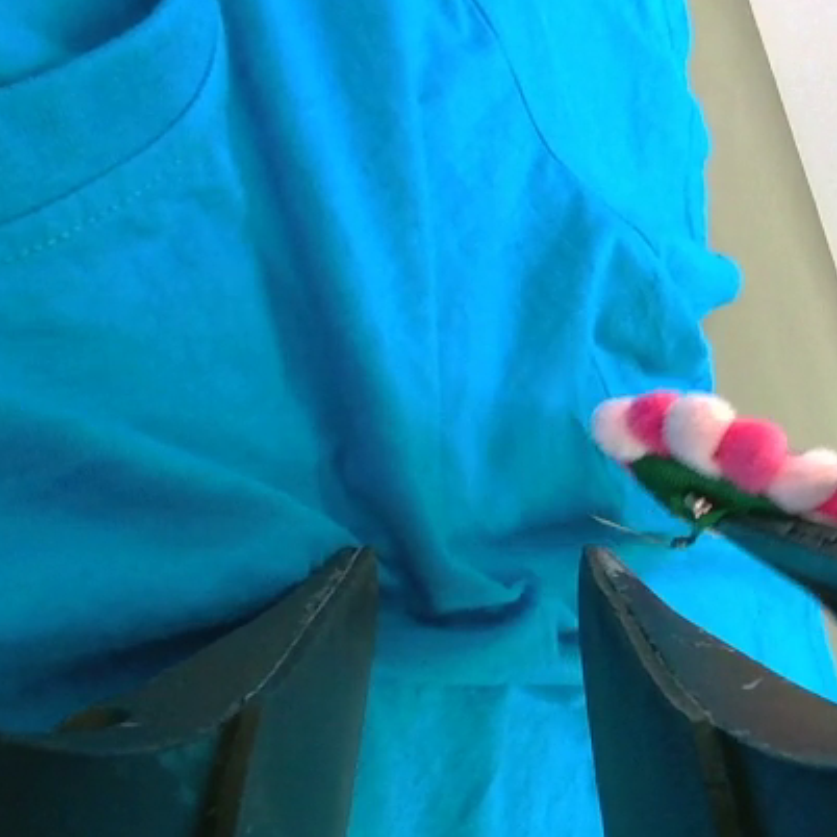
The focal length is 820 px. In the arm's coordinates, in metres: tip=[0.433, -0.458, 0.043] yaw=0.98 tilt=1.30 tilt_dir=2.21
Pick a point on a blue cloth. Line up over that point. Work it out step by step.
Blue cloth: pixel (200, 277)
Going straight down, the gripper lands at: (430, 571)
Error right in the picture: about -0.051 m
Error up in the picture: about 0.042 m
Picture right, in the arm's axes = (cos(yaw), sin(yaw)) = (cos(0.98), sin(0.98)) = (0.557, 0.830)
Picture up, in the arm's axes = (-sin(yaw), cos(yaw)) = (-0.830, 0.557)
Move = error right * picture right + error up * picture up = -0.051 * (0.557, 0.830) + 0.042 * (-0.830, 0.557) = (-0.063, -0.019) m
Target = tip + move = (0.433, -0.458) + (-0.063, -0.019) = (0.370, -0.477) m
Length of the move = sqrt((-0.063)^2 + (-0.019)^2) = 0.066 m
Lined up already (within 0.02 m)? 0.066 >= 0.02, so no
